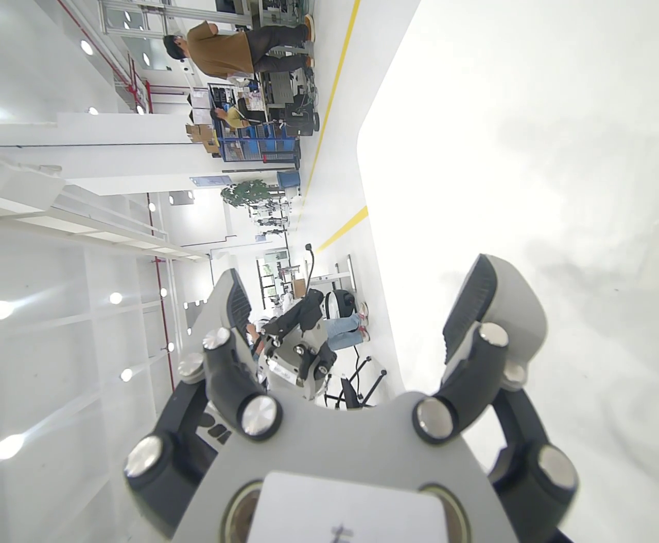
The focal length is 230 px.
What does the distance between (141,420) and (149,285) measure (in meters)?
2.656

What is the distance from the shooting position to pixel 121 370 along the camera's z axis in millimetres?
4077

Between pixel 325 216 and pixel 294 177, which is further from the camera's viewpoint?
pixel 294 177

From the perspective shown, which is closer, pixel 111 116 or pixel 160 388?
pixel 111 116

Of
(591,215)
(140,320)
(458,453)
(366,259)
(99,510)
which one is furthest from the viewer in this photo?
(140,320)

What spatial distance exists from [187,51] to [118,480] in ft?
20.455

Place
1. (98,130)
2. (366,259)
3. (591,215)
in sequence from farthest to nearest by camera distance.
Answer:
(98,130) → (366,259) → (591,215)

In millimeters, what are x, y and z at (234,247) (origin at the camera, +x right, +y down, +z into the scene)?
(-3169, -177, 6309)

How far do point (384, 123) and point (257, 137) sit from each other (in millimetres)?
4793

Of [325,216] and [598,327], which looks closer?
[598,327]

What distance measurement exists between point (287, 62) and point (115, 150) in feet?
11.732

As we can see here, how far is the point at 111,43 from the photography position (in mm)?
4431

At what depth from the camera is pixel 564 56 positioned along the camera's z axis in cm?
15.7

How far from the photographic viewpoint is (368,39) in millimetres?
1747

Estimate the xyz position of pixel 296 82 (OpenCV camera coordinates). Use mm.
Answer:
(-778, -2537, 3388)

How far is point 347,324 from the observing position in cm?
261.3

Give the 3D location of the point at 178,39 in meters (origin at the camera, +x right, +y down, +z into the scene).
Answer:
(-1.981, -2.496, 2.666)

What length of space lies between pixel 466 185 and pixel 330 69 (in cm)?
315.7

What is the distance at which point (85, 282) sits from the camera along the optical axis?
383.3 centimetres

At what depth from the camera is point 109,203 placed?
471.6 cm

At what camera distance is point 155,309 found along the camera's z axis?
522.9 cm

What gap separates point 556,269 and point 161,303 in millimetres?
7125

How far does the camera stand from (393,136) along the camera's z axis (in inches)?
14.79
